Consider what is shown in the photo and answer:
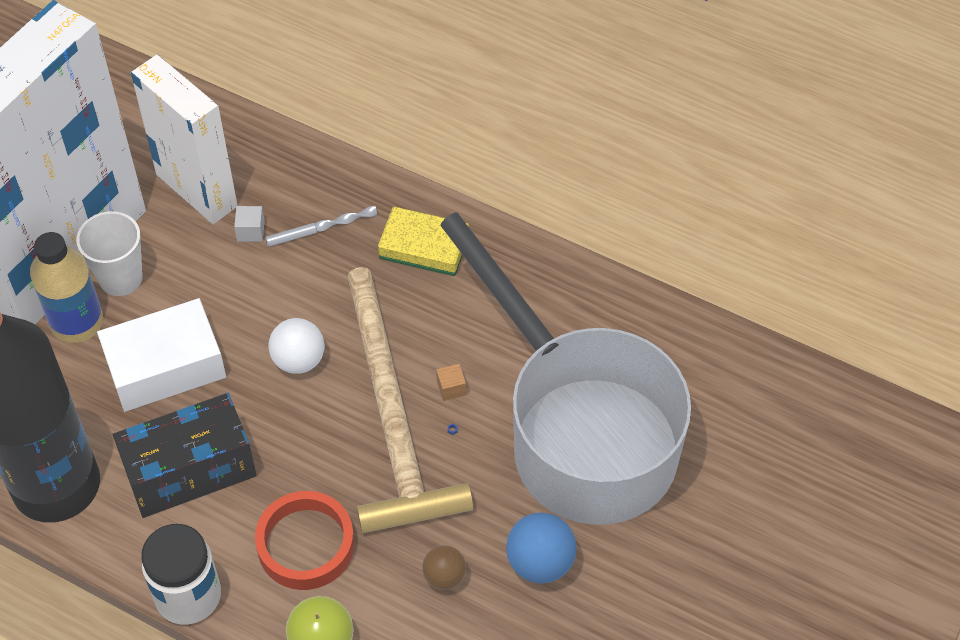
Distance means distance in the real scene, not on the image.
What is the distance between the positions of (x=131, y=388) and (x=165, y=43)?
1.315 m

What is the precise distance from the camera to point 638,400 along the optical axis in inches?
69.56

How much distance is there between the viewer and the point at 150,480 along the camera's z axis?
1646mm

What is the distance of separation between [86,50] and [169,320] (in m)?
0.286

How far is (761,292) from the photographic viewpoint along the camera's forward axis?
2650 millimetres

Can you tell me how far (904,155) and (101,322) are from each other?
4.856 feet

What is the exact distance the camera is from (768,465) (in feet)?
5.679

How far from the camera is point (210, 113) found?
69.22 inches

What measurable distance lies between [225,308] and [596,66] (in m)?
1.231

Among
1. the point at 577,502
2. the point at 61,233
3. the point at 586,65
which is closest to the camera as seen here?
the point at 577,502

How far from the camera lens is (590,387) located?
1.775m

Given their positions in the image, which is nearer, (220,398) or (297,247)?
(220,398)

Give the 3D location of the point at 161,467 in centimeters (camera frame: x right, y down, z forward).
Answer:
(-30.3, 14.0, 165.0)

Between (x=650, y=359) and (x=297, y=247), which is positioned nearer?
(x=650, y=359)

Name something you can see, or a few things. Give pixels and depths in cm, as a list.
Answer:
- sponge (418, 242): 184.7 cm
- ball (541, 547): 161.2 cm

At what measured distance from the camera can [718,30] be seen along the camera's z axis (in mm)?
2940

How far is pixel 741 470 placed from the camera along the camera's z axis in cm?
172.8

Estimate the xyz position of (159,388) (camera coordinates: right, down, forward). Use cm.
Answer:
(-32.3, 6.9, 175.3)
